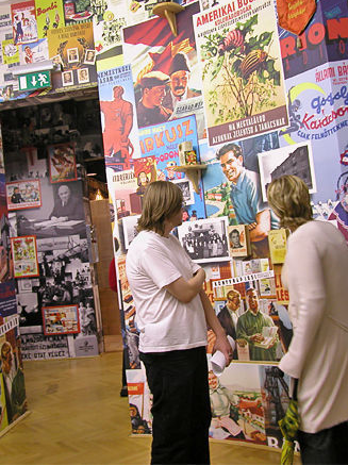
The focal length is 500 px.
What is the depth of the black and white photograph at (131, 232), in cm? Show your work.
Edge pixels: (122, 218), (125, 251)
Real size ~ 27.5 cm
Apparent size = sqrt((125 - 122)**2 + (251 - 218)**2) = 33 px
Distance from the camera = focal length * real size / apparent size = 500 * 27.5 / 33 = 416.7 cm
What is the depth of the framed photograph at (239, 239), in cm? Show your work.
Edge pixels: (237, 224), (239, 258)
Real size ~ 23.7 cm
Apparent size = sqrt((239 - 237)**2 + (258 - 224)**2) = 34 px
Distance from the camera = focal length * real size / apparent size = 500 * 23.7 / 34 = 348.5 cm
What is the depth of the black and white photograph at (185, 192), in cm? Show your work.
Edge pixels: (177, 179), (193, 204)
Real size ~ 23.0 cm
Apparent size = sqrt((193 - 177)**2 + (204 - 179)**2) = 30 px
Distance from the camera = focal length * real size / apparent size = 500 * 23.0 / 30 = 383.3 cm
